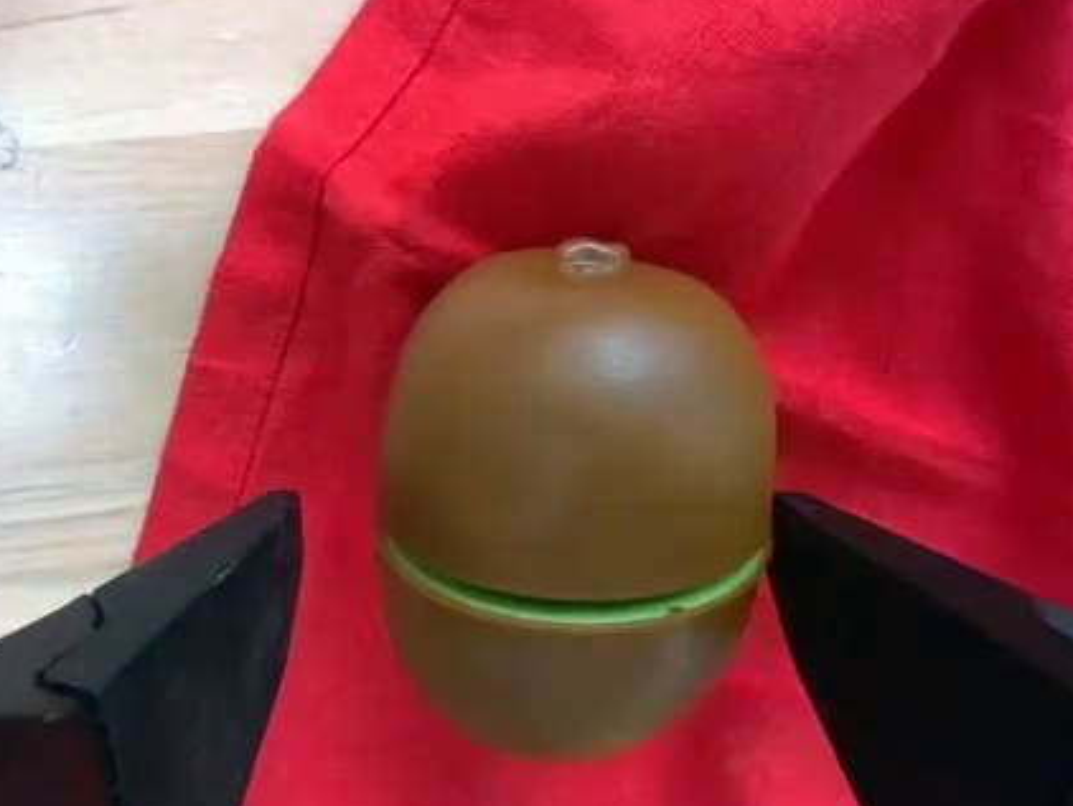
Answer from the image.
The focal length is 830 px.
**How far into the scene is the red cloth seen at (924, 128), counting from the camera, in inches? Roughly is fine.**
4

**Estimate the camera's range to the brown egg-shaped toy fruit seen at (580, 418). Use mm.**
88

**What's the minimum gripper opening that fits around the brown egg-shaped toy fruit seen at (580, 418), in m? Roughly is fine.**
0.05

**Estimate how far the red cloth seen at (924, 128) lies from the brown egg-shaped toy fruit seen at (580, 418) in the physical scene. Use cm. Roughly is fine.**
7

